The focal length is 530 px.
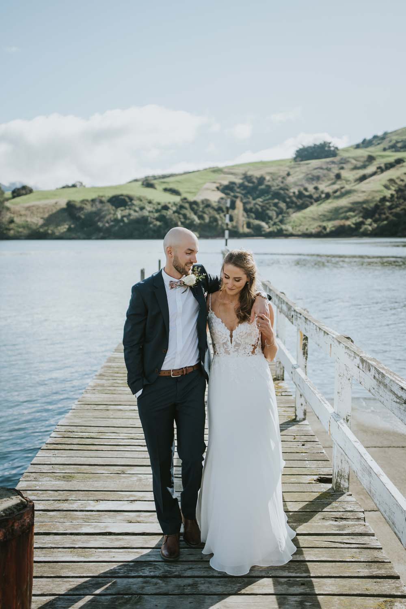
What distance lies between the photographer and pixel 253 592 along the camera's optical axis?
2924 millimetres

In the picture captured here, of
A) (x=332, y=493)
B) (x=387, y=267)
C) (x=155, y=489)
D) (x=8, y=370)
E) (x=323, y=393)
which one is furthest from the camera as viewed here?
(x=387, y=267)

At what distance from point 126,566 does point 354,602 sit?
133 cm

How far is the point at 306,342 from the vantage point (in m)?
5.43

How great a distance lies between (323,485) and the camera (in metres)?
4.35

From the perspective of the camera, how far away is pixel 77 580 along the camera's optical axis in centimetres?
306

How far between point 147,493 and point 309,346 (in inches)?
530

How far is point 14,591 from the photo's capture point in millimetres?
2180

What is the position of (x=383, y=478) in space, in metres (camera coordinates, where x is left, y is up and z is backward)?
(-1.02, -0.99, -2.99)

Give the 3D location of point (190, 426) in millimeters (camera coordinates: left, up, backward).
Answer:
(82, -780, -3369)

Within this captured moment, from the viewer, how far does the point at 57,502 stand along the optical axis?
159 inches

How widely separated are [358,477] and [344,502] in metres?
0.80

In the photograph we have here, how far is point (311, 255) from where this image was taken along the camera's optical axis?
6072 cm

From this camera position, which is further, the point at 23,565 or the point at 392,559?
the point at 392,559

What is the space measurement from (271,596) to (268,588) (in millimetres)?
69

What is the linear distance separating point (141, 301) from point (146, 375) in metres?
0.47

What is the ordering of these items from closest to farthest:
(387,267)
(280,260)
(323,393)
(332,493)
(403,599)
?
(403,599) → (332,493) → (323,393) → (387,267) → (280,260)

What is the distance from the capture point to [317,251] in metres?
69.0

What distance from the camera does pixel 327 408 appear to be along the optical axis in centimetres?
425

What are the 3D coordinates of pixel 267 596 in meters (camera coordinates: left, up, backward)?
(-0.36, -1.60, -2.89)

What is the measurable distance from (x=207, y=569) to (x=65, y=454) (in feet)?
7.64

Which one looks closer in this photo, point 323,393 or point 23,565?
point 23,565
